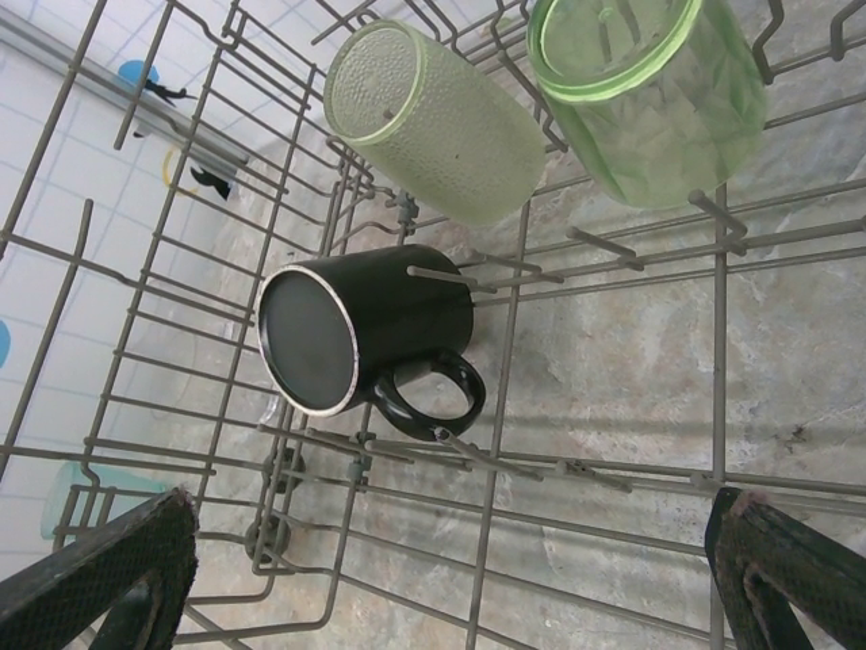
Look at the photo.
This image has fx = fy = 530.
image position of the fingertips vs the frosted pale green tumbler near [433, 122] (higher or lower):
lower
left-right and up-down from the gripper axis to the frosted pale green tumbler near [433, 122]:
left 0.7 cm, then up 5.0 cm
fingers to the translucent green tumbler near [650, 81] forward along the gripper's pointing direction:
13.2 cm
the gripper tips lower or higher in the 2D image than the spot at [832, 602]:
higher
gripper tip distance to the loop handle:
19.8 cm
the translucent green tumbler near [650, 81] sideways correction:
right 7.0 cm
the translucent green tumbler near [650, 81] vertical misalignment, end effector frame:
up 6.9 cm
